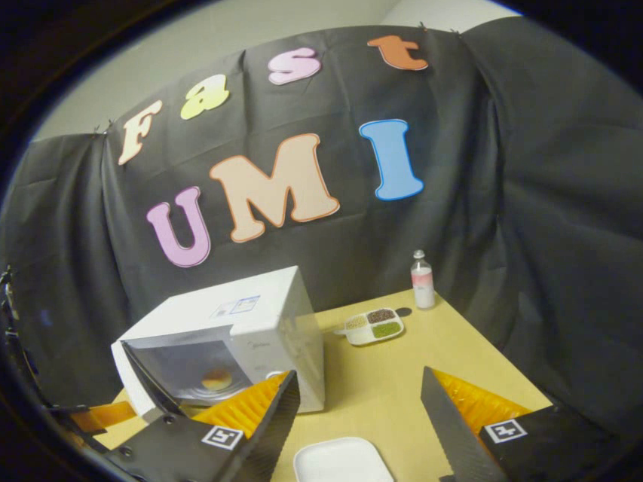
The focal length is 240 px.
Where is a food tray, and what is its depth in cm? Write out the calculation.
Position in the image: (376, 325)
Opposite edges: (344, 334), (400, 319)
Apparent size = √((400 − 344)² + (334 − 319)²) = 58 px
Real size ≈ 16.6 cm
Depth = focal length × real size / apparent size = 240 × 16.6 / 58 = 68.7 cm
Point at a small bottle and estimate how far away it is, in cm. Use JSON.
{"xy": [424, 285], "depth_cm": 66.0}
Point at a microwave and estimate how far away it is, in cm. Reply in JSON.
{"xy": [232, 333], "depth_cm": 31.0}
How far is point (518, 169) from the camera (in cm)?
61.2
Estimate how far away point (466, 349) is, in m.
0.474
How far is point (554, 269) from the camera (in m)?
0.587
